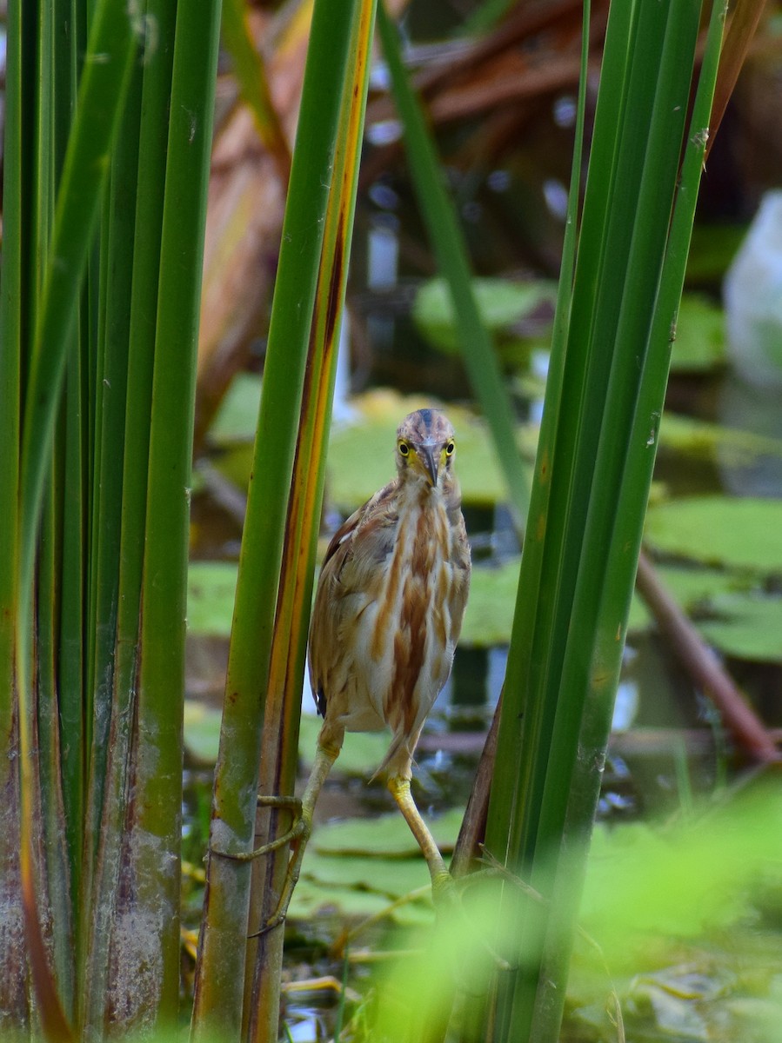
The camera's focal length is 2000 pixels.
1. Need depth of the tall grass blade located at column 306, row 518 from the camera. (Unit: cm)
91.6cm
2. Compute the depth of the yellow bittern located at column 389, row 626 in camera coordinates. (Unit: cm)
108.8cm
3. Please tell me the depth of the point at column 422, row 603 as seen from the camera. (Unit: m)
1.088m
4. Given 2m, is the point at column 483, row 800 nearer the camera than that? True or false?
true
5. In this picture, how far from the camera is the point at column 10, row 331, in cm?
88.3cm
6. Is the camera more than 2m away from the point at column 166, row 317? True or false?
false
